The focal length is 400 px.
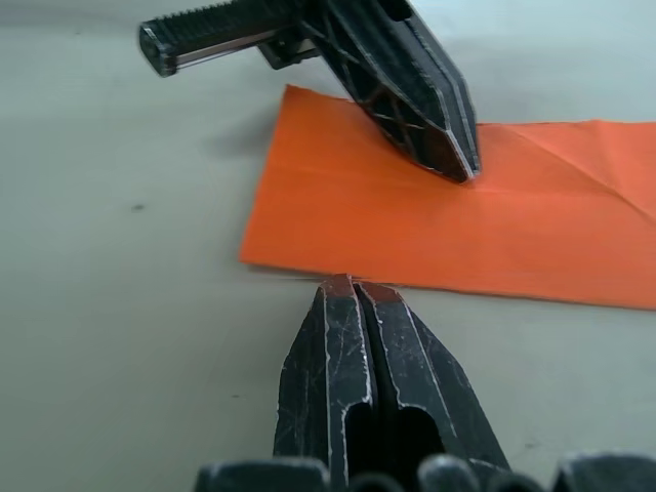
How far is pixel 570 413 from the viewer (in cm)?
9.0

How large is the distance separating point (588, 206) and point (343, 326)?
0.340 feet

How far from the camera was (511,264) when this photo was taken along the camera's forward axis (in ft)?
0.373

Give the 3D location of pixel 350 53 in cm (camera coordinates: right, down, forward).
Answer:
(0.7, -6.0, 12.6)

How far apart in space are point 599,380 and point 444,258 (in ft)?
0.156

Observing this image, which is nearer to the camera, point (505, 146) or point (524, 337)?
point (524, 337)

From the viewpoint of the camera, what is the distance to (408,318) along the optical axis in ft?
0.241

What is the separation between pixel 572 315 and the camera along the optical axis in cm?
10.5

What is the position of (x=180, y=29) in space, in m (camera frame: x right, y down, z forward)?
(-0.044, -0.063, 0.117)

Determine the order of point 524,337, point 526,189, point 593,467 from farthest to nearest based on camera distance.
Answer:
1. point 526,189
2. point 524,337
3. point 593,467

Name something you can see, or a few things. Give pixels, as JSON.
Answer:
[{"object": "orange paper", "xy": [533, 226]}]

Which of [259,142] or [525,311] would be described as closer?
[525,311]

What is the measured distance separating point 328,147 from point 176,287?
2.82 inches

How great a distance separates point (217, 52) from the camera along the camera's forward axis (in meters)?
0.125

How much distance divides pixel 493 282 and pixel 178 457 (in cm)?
8.8

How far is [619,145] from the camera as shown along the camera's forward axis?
0.477 ft

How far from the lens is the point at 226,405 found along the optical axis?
8.7 centimetres

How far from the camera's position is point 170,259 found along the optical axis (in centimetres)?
11.1
